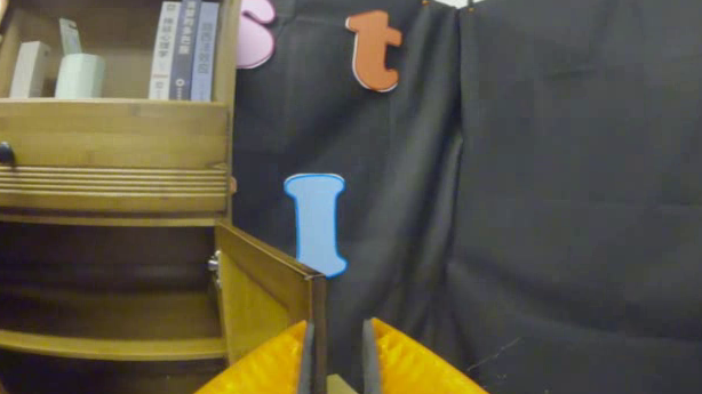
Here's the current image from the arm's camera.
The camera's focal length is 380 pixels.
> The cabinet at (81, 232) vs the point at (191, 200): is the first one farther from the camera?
Yes
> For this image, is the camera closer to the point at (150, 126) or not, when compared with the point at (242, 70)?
Yes
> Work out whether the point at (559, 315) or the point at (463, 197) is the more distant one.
point at (463, 197)
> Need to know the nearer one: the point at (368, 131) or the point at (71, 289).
point at (71, 289)
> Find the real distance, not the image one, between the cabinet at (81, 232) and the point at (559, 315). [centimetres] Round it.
110
